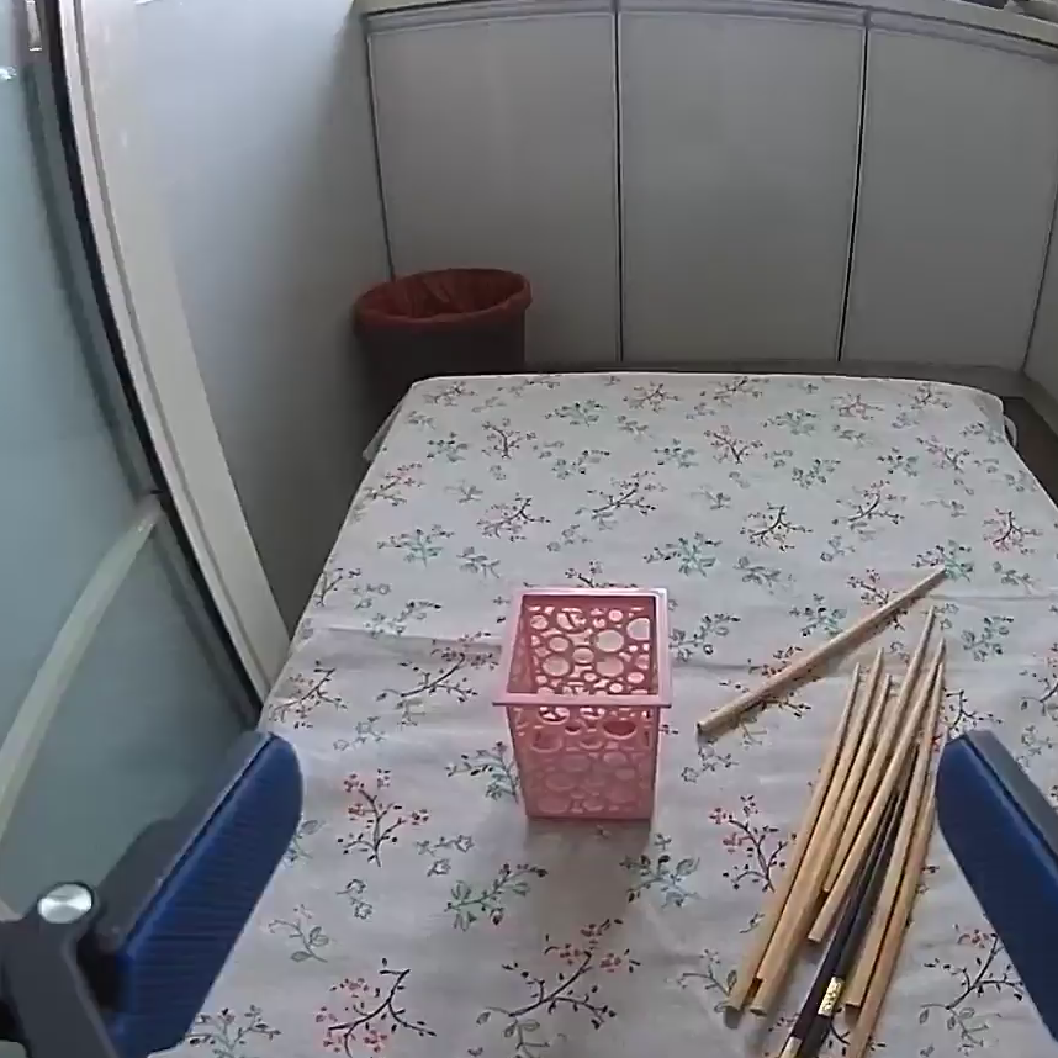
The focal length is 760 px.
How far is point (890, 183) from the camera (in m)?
1.126
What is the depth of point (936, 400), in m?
0.731
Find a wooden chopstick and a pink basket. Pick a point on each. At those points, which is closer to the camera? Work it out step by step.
Wooden chopstick: pixel (865, 625), depth ≈ 47.9 cm
Pink basket: pixel (570, 749), depth ≈ 33.8 cm
Comparison: 33.8 < 47.9
Closer: pink basket
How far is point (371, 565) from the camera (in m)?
0.536
